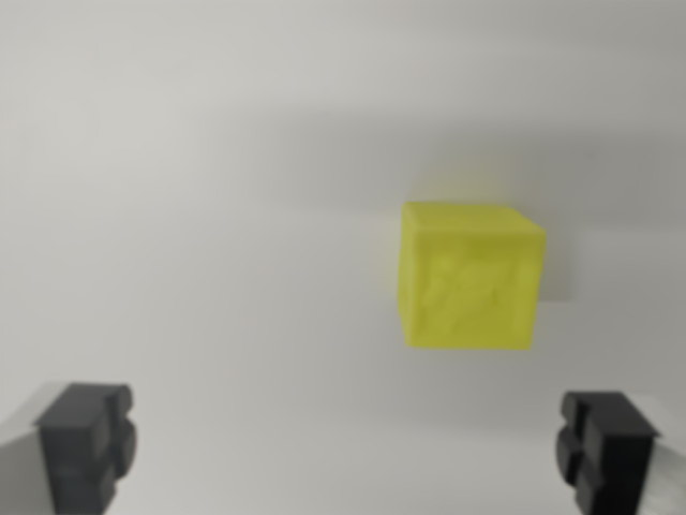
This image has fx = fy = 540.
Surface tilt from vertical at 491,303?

around 90 degrees

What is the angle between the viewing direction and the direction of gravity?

around 17 degrees

